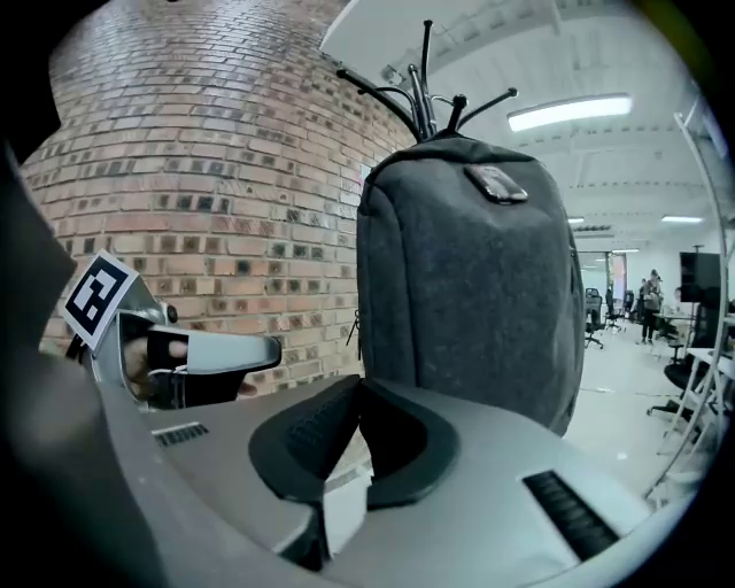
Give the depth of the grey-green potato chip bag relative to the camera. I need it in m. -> I can't see the grey-green potato chip bag here.
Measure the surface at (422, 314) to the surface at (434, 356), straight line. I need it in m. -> About 0.032 m
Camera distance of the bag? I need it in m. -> About 0.109 m
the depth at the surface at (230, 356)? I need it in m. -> About 0.106 m
